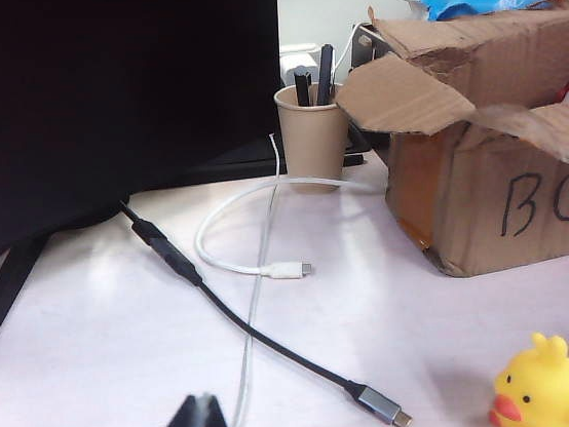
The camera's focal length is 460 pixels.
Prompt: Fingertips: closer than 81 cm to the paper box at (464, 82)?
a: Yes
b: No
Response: a: Yes

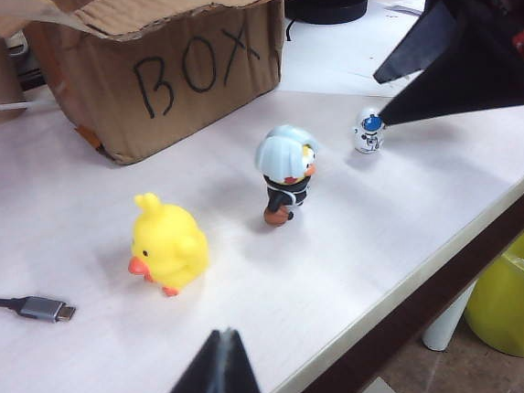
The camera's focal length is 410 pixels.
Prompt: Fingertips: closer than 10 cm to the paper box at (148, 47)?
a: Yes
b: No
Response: b: No

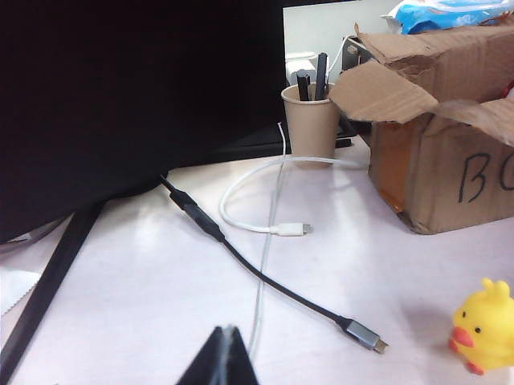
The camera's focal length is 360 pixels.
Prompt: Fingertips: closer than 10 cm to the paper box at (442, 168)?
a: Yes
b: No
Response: b: No

